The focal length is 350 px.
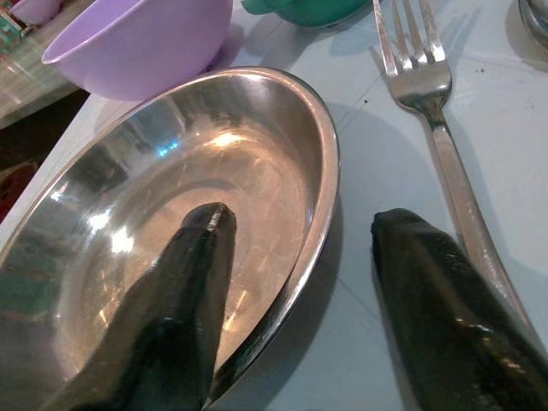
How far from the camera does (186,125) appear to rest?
0.626ft

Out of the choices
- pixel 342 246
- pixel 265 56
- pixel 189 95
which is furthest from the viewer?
pixel 265 56

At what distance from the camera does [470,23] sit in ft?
0.47

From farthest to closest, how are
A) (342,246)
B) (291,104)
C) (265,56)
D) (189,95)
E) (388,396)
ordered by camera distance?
(265,56)
(189,95)
(291,104)
(342,246)
(388,396)

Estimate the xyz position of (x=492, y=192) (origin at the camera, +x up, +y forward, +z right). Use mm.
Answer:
(3, 98, 63)

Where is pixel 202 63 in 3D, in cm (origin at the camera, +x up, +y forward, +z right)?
(8.9, 22.3, -4.6)

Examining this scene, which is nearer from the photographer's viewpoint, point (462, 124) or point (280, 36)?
point (462, 124)

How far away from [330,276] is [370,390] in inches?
1.29

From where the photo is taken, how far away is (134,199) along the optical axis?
196 millimetres

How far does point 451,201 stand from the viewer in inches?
4.10

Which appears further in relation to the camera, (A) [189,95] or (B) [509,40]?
(A) [189,95]

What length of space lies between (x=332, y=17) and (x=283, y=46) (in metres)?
0.03

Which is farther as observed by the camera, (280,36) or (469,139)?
(280,36)

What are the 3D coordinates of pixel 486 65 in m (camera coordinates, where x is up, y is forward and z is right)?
(0.050, 0.127, 0.079)

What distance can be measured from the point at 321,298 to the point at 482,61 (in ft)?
0.35

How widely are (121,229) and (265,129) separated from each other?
97 mm

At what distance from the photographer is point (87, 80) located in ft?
0.66

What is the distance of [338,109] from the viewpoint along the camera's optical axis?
0.15 meters

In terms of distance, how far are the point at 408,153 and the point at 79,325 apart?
0.538 feet

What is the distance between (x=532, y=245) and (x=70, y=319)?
18.3cm

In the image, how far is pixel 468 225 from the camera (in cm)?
9.3

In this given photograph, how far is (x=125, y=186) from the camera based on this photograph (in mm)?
199

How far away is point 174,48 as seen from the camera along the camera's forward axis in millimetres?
196
